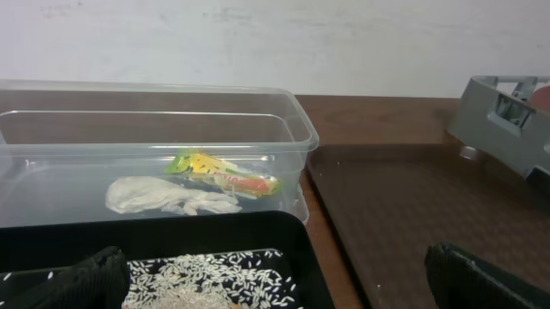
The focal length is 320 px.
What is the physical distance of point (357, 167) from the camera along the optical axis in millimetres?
434

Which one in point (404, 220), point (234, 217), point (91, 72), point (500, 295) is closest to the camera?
point (500, 295)

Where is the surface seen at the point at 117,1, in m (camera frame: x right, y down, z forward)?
(-0.244, -0.238, 0.481)

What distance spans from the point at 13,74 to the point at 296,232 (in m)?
0.534

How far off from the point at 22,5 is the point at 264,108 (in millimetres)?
406

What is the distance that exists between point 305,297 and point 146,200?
0.169 m

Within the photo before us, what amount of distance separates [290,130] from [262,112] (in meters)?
0.051

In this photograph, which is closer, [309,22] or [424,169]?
[424,169]

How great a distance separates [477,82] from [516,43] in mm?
274

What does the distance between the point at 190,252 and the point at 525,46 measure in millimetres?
816

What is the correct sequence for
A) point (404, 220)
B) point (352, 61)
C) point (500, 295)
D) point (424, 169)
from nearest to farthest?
1. point (500, 295)
2. point (404, 220)
3. point (424, 169)
4. point (352, 61)

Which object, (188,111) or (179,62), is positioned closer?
(188,111)

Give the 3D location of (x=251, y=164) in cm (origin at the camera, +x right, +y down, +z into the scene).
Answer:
(-2.0, 0.8, 27.5)

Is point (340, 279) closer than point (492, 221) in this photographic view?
Yes

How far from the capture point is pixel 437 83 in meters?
0.689

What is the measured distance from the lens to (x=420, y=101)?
68.2cm

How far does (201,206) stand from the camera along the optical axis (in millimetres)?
313

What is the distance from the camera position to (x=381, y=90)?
26.30 inches

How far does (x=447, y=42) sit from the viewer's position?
0.639 meters

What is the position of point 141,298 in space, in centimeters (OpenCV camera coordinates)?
(-10.3, 11.1, 24.3)

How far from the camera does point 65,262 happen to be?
25.6 cm

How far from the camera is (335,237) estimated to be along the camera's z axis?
32.1 cm

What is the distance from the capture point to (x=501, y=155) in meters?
0.484
